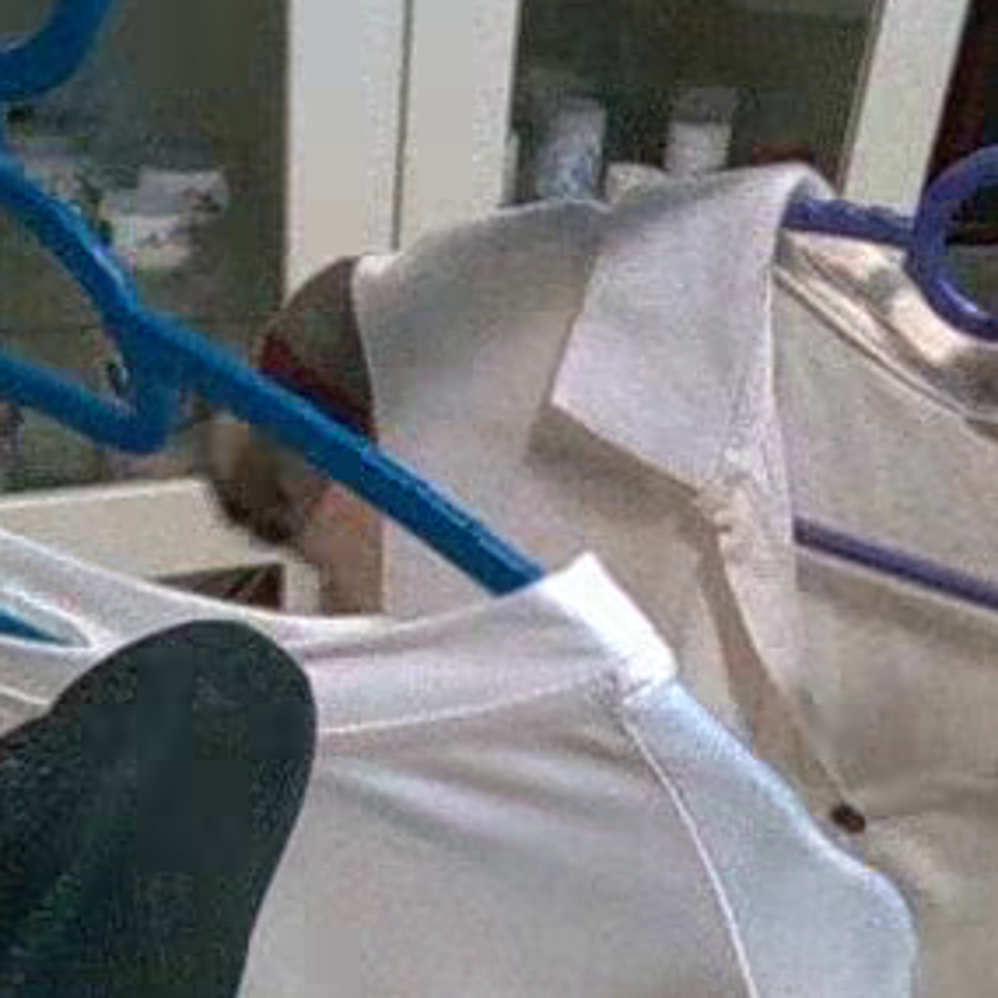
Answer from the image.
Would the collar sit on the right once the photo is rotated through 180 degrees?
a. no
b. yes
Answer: a.
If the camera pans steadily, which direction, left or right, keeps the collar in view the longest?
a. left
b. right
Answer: b.
